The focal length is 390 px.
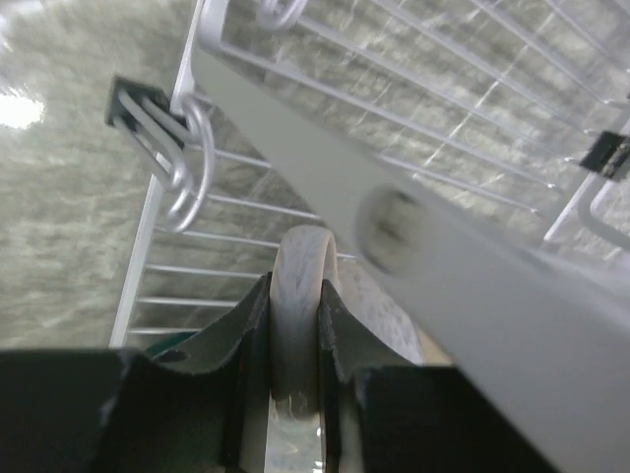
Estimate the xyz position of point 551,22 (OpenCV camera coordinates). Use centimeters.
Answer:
(17.6, -16.0, 28.2)

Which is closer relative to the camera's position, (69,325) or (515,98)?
(69,325)

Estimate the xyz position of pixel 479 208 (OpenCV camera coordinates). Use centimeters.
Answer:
(15.7, -2.9, 36.2)

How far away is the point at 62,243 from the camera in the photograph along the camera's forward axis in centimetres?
22.8

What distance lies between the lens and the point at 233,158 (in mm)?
242

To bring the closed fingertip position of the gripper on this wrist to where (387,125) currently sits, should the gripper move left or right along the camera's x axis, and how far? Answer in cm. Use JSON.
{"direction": "right", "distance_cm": 5.8}

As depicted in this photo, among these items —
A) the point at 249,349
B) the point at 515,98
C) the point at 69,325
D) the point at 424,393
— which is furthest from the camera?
the point at 515,98

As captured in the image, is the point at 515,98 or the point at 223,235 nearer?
the point at 223,235

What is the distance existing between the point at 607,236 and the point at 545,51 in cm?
31.6

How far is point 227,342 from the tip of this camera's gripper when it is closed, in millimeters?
67

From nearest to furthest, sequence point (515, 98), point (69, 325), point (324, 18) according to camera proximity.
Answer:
point (324, 18)
point (69, 325)
point (515, 98)

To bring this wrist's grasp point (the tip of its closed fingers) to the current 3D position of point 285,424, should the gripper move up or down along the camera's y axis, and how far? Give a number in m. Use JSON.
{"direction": "down", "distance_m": 0.040}

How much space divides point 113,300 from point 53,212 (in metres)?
0.073

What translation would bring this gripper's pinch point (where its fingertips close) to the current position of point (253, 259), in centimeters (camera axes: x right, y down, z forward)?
(-3.9, -0.2, 14.0)

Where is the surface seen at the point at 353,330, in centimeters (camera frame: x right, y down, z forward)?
(1.0, 2.2, 9.1)

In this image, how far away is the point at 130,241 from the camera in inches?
9.60

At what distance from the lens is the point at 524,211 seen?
39.2 cm

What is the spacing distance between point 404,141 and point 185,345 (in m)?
0.244

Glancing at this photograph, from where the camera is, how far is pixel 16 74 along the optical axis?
0.178 metres

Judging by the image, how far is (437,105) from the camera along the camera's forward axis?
0.281 m

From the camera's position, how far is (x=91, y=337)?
27.0cm

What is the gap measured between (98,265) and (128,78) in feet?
0.387

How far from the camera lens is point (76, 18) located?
0.176m

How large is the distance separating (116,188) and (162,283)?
0.076 meters

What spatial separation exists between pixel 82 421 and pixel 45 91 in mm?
210

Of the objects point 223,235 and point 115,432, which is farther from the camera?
point 223,235

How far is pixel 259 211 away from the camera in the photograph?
0.883 ft
